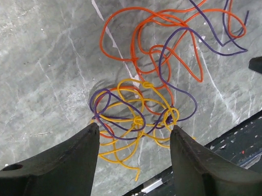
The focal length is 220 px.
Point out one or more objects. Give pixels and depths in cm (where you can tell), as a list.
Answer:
- orange strands (155, 22)
- yellow knot (135, 119): 23.6 cm

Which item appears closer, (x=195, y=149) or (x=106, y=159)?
(x=195, y=149)

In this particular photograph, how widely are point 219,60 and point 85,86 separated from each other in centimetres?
14.8

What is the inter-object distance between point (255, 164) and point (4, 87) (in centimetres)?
34.3

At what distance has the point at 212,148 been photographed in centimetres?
28.9

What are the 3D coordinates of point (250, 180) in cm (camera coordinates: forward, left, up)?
(4.0, -2.3, -1.6)

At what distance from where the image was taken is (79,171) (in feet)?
0.337

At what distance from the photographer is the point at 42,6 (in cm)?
18.0

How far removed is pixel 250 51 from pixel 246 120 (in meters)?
0.097

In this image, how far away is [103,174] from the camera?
25.6 centimetres

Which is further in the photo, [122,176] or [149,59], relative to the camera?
[122,176]

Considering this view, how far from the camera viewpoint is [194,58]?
0.233 m

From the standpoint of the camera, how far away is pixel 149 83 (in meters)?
0.227

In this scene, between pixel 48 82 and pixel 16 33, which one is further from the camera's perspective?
pixel 48 82

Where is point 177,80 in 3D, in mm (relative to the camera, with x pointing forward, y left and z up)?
(237, -51, 20)

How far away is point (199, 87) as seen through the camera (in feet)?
0.814

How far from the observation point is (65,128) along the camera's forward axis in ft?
0.730

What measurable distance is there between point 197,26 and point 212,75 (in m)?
0.059
